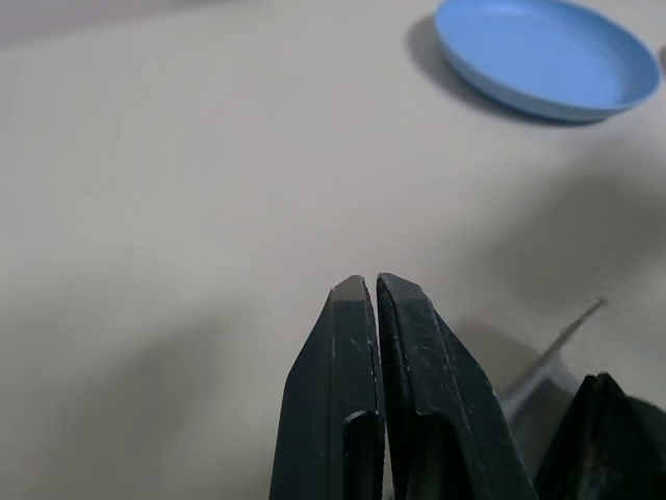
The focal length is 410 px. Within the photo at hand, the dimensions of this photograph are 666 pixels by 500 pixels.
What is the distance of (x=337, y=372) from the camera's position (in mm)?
64

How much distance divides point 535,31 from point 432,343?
1.362ft

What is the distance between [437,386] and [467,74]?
29.5 centimetres

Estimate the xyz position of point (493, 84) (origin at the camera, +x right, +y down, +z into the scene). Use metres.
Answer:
(0.116, -0.121, 0.294)

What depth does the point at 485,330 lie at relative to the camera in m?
0.20

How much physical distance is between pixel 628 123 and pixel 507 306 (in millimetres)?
226

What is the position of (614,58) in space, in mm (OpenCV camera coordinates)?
(243, -167, 349)

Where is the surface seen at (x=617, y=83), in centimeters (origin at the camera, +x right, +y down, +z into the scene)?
(23.4, -13.8, 33.2)

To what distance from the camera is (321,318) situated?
0.254 ft

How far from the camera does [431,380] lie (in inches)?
2.47

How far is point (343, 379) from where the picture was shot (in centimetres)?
6.3

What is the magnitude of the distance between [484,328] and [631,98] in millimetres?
251

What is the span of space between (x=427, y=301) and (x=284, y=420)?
0.04 m

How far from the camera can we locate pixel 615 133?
308 millimetres

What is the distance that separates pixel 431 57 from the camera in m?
0.34

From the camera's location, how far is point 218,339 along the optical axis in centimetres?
17.4

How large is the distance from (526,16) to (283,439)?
461mm

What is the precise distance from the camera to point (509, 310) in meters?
0.20
